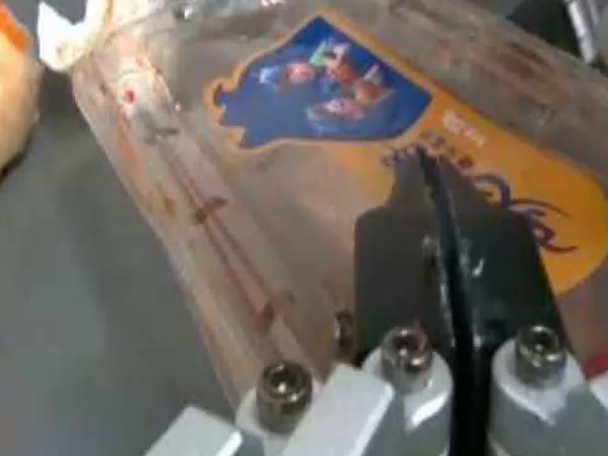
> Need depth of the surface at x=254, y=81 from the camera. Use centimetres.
Roughly 24.3 cm.
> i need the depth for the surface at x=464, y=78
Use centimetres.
Maybe 22.4 cm.
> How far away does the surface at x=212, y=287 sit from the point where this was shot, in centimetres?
Around 17.8 cm.
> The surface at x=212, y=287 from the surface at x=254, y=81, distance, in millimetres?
approx 86 mm
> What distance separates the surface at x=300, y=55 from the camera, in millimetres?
Around 251 mm.
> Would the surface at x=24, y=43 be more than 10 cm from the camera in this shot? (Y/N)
Y
